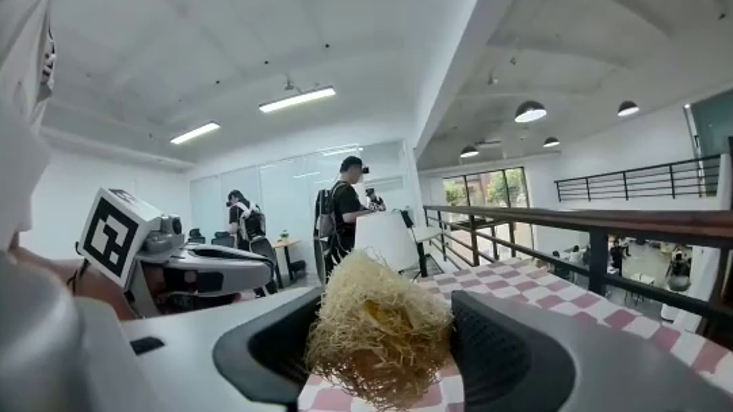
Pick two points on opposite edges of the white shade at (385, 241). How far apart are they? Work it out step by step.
True size ≈ 17.9 cm
Edges: (355, 241), (413, 241)
Size in pixels = 413 − 355 = 58 px
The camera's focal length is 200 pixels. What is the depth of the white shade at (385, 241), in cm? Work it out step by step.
Depth = focal length × true size ÷ size in pixels = 200 × 17.9 ÷ 58 = 61.7 cm
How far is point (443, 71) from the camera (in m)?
1.629
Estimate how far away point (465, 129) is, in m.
6.350
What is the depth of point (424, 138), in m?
3.434
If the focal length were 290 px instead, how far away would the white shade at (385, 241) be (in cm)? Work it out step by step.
Depth = focal length × true size ÷ size in pixels = 290 × 17.9 ÷ 58 = 89.5 cm
